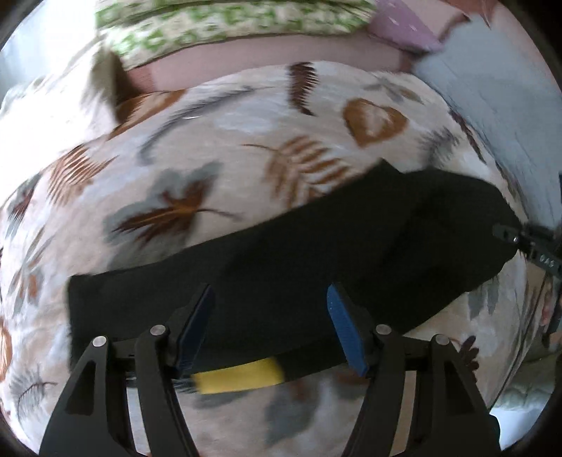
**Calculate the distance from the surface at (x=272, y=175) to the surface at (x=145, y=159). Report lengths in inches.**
6.7

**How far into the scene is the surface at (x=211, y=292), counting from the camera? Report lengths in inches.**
4.2

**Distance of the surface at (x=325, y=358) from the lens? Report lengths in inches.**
5.5

